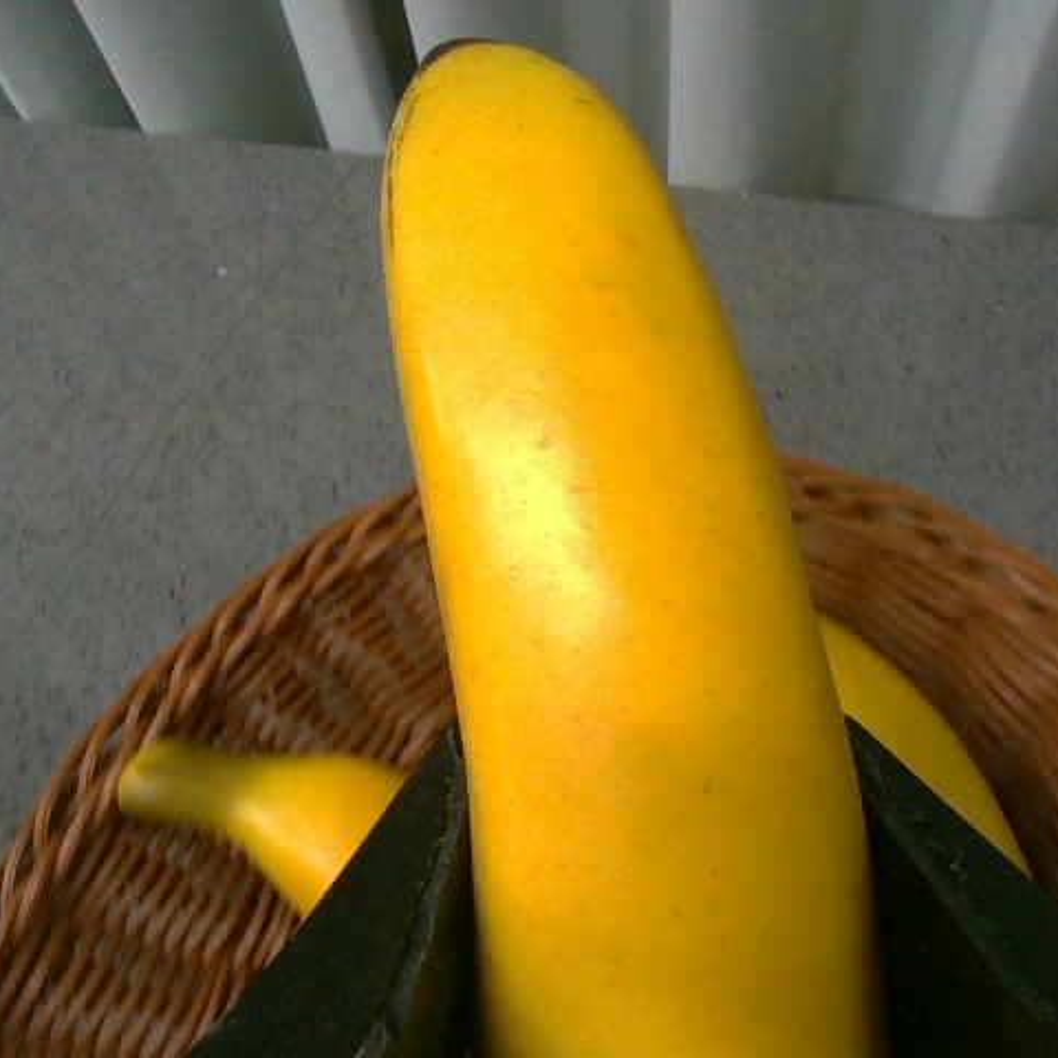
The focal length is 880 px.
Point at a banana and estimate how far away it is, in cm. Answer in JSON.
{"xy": [613, 598], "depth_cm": 7.3}
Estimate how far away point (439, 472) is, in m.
0.083
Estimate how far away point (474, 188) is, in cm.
8.6
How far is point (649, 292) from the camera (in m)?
0.082
